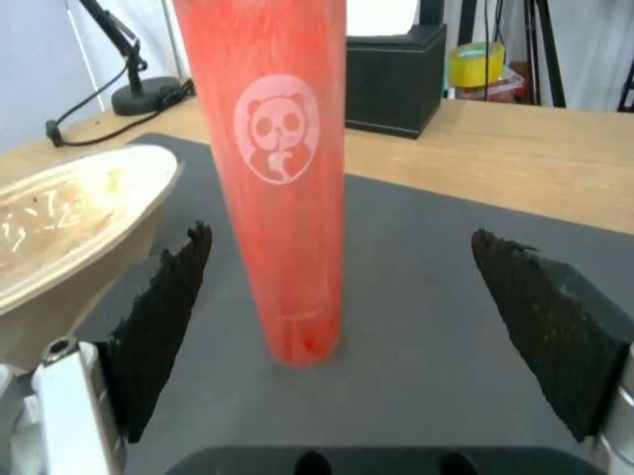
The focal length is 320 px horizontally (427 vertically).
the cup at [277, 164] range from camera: 135 mm
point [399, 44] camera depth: 391 mm
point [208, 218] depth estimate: 322 mm
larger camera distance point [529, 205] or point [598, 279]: point [529, 205]
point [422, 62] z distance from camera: 388 mm
